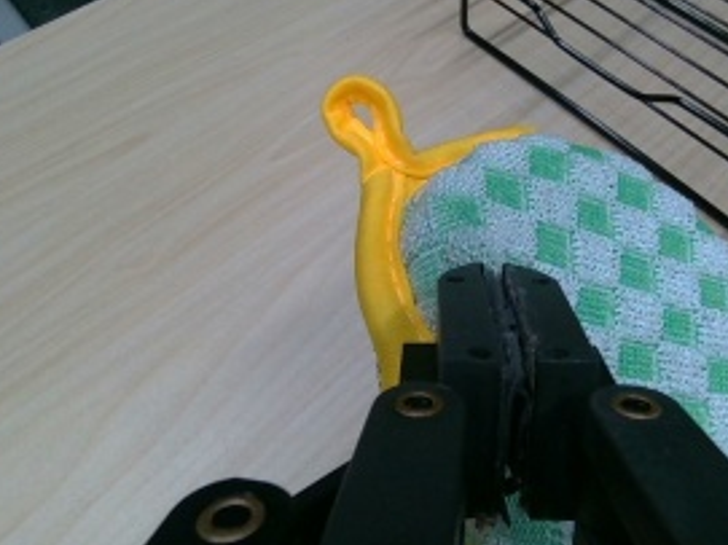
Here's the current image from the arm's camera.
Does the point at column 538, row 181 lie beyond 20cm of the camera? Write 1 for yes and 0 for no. 0
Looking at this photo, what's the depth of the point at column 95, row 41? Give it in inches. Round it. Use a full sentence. From the lens, the point at column 95, row 41 is about 14in away.
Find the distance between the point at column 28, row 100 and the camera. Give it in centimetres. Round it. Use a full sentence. From the viewpoint of this photo, the point at column 28, row 100 is 33cm away.
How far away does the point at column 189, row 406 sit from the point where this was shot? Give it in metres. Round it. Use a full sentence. Seen from the camera, the point at column 189, row 406 lies at a depth of 0.24m.
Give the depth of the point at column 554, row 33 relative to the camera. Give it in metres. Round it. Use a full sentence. Seen from the camera, the point at column 554, row 33 lies at a depth of 0.31m.
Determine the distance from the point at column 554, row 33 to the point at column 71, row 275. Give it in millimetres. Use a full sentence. Measured point to point, the point at column 554, row 33 and the point at column 71, row 275 are 269mm apart.
